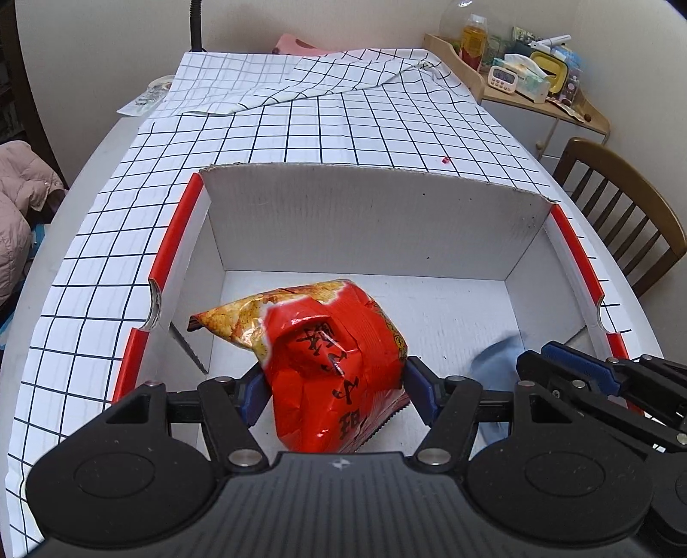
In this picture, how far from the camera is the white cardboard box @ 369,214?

roughly 230 mm

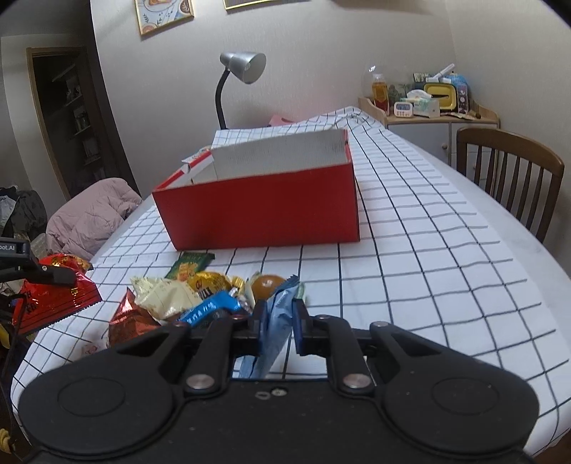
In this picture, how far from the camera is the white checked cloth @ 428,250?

roughly 285 mm

